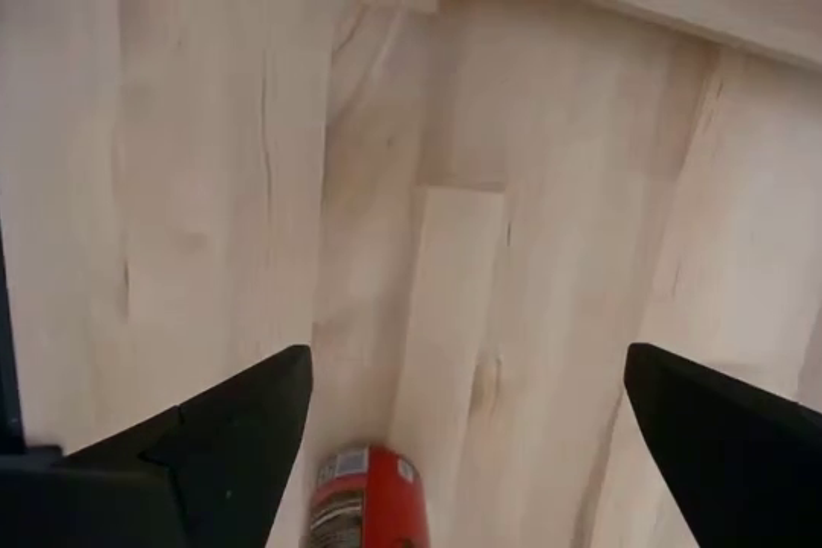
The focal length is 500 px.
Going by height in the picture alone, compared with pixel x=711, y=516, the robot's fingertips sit higher.
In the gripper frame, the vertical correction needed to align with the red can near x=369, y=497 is 12.7 centimetres down.
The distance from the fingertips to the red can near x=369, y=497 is 16.0 centimetres.
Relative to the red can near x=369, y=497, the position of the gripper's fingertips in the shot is higher.
